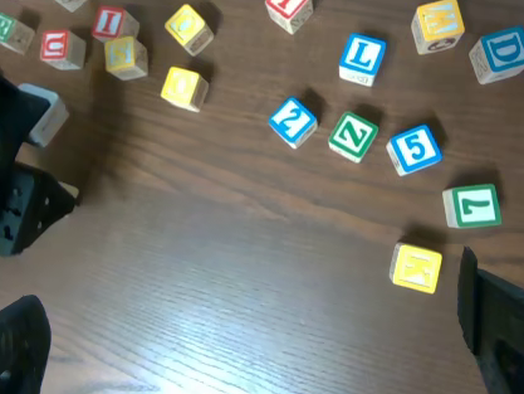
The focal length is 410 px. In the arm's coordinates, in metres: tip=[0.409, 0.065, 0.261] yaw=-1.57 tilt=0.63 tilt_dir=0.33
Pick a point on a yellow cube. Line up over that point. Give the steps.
Yellow cube: at (415, 261)
Where the gripper would land: (310, 257)
Gap right in the image ≈ 0.080 m
Gap up in the image ≈ 0.000 m
Image right, in the arm's axes = (cos(yaw), sin(yaw)) = (cos(-1.57), sin(-1.57)) = (0.001, -1.000)
Image up, in the arm's axes = (-sin(yaw), cos(yaw)) = (1.000, 0.001)
Move = gap right × image right + gap up × image up = 0.080 × (0.001, -1.000) + 0.000 × (1.000, 0.001) = (0.000, -0.080) m
Goal = tip + move = (0.409, 0.065) + (0.000, -0.080) = (0.409, -0.015) m
Length of the move = √(0.000² + (-0.080)²) = 0.080 m
Lined up already (within 0.02 m)? 0.080 ≥ 0.02, so no
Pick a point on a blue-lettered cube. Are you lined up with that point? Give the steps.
Blue-lettered cube: at (502, 56)
Where the gripper would land: (310, 257)
Gap right in the image ≈ 0.149 m
Gap up in the image ≈ 0.153 m
Image right, in the arm's axes = (cos(yaw), sin(yaw)) = (cos(-1.57), sin(-1.57)) = (0.001, -1.000)
Image up, in the arm's axes = (-sin(yaw), cos(yaw)) = (1.000, 0.001)
Move = gap right × image right + gap up × image up = 0.149 × (0.001, -1.000) + 0.153 × (1.000, 0.001) = (0.153, -0.149) m
Goal = tip + move = (0.409, 0.065) + (0.153, -0.149) = (0.562, -0.084) m
Length of the move = √(0.153² + (-0.149)²) = 0.214 m
Lined up (within 0.02 m)? 0.214 ≥ 0.02, so no
